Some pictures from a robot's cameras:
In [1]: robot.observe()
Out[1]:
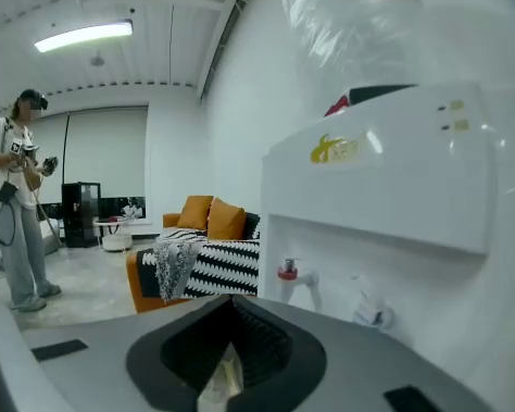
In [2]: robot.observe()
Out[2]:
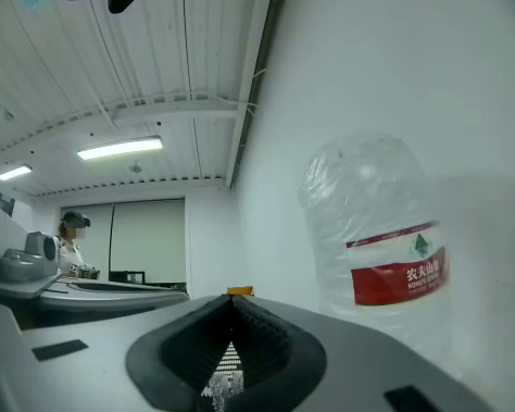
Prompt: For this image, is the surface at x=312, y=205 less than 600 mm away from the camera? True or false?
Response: True

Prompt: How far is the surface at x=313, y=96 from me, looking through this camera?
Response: About 752 mm

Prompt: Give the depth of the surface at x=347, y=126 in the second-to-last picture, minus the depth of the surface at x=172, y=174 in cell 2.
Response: -2835 mm

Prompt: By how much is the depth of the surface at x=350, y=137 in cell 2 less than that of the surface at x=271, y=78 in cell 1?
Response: 563 mm

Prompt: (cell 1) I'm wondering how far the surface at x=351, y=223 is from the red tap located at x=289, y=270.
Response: About 97 mm

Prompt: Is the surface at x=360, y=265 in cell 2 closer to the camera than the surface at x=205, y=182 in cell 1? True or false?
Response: True

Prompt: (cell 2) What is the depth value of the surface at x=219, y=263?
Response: About 2833 mm

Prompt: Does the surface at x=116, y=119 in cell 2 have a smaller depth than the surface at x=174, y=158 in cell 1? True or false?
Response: True

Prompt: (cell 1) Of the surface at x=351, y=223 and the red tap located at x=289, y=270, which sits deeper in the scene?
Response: The red tap located at x=289, y=270

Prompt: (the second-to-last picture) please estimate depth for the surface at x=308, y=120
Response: About 613 mm

